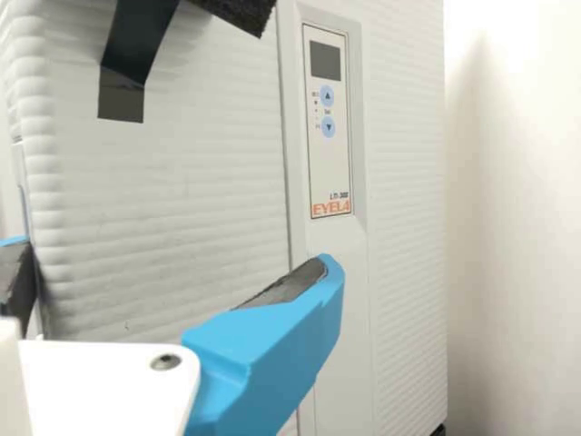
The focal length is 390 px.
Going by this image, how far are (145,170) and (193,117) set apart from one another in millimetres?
29

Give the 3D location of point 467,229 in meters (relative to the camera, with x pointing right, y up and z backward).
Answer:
(0.143, -0.010, -0.327)

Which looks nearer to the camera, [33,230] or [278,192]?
[33,230]

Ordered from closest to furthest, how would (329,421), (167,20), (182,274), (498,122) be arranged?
(167,20), (182,274), (329,421), (498,122)

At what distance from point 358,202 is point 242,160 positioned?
7.6 cm

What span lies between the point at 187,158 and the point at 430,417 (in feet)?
0.80

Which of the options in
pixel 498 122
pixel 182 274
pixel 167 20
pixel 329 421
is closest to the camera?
pixel 167 20

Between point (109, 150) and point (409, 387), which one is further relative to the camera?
point (409, 387)

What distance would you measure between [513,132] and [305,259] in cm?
20.3

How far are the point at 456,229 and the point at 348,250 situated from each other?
0.520ft

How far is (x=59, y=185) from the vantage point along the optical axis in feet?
0.44

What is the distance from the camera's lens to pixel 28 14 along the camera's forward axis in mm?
126

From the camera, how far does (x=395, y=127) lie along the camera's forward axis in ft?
0.78

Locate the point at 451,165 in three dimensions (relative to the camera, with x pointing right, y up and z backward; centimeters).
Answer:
(13.3, 4.4, -33.5)

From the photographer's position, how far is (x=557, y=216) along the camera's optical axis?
0.907ft

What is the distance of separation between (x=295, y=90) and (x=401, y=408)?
205 millimetres

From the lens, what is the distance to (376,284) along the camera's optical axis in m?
0.23

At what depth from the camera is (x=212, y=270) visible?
0.17m

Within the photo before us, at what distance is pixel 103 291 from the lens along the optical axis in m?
0.14

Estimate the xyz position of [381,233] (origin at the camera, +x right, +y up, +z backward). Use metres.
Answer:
(0.052, -0.010, -0.234)

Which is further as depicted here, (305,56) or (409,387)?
(409,387)

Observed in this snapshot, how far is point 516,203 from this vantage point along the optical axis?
297 millimetres

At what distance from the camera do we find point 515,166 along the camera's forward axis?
29.6 cm
